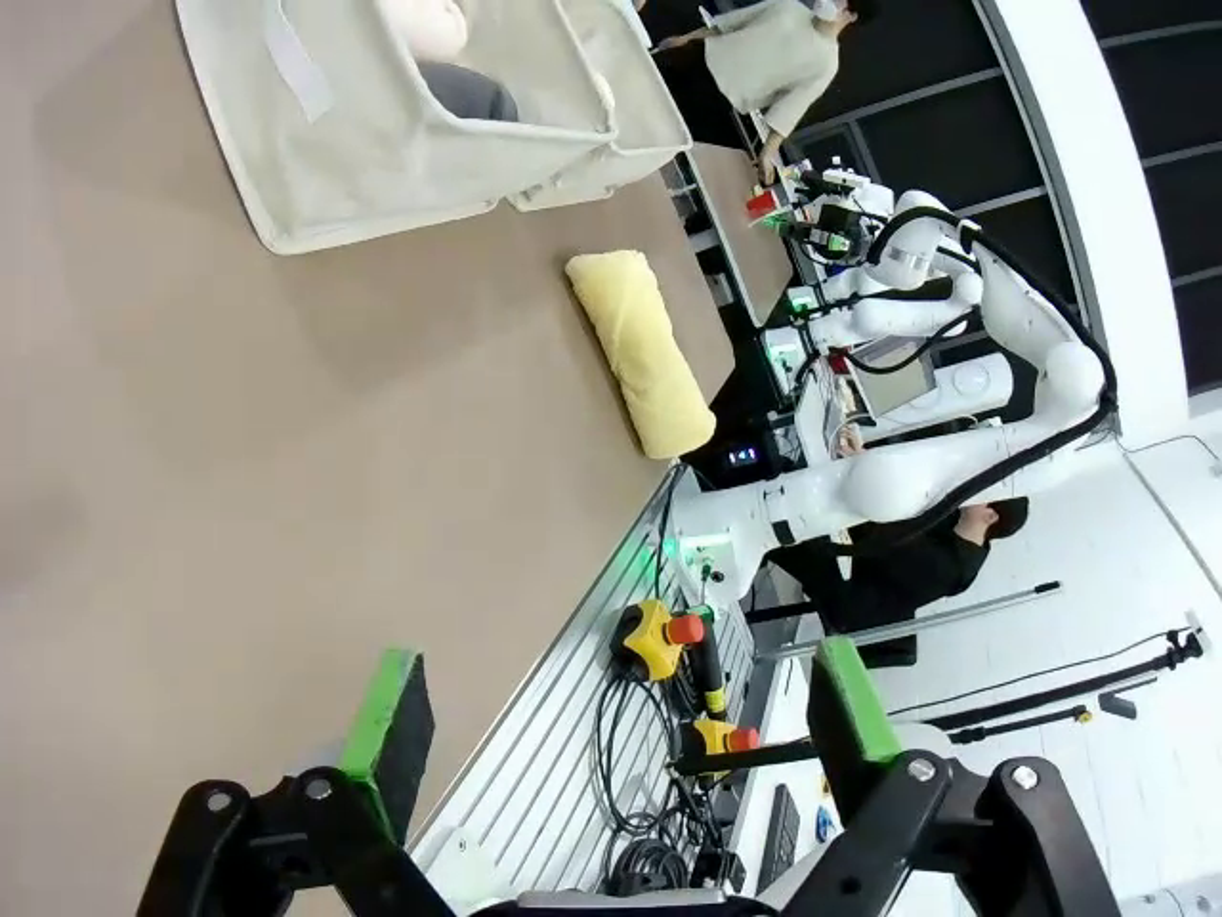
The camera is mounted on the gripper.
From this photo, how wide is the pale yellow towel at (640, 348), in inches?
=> 2.9 inches
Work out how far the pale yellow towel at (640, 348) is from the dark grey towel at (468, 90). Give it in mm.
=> 299 millimetres
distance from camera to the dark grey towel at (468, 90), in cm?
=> 44.7 centimetres
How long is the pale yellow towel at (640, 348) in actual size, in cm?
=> 21.6 centimetres
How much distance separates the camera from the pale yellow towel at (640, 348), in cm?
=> 66.2 centimetres
